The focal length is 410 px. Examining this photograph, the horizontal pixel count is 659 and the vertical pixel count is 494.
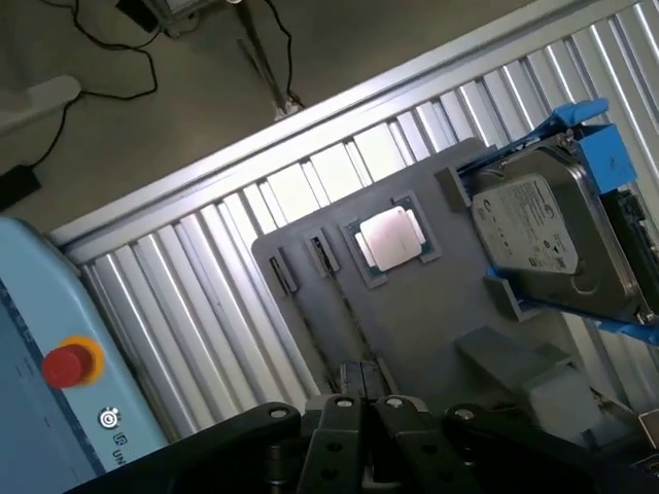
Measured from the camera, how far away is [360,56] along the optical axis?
1.158 meters

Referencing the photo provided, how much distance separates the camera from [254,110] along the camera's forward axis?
1.165 meters

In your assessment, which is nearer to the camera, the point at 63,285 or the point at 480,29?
the point at 63,285

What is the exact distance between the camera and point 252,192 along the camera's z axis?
0.341 metres

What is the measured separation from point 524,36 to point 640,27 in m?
0.098

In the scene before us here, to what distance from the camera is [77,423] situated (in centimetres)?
30.7

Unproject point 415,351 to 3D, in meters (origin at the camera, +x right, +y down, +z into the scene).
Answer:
(0.071, 0.082, 0.332)

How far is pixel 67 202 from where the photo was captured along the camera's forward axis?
1175 millimetres

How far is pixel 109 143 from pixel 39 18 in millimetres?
421

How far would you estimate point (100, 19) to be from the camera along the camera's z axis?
46.12 inches

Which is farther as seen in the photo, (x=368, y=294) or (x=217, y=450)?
(x=368, y=294)

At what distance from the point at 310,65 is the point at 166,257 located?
98.5cm

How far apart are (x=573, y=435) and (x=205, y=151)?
1151 millimetres

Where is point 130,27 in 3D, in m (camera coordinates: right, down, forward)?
(-0.580, -0.657, 1.171)

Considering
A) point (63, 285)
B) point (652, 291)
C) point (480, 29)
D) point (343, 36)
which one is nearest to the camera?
point (652, 291)

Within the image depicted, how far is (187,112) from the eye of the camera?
1.171 m

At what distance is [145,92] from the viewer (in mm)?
1173

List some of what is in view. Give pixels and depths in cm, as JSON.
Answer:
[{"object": "red button", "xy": [67, 362], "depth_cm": 28.2}, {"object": "grey holder", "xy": [412, 320], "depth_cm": 33.1}]
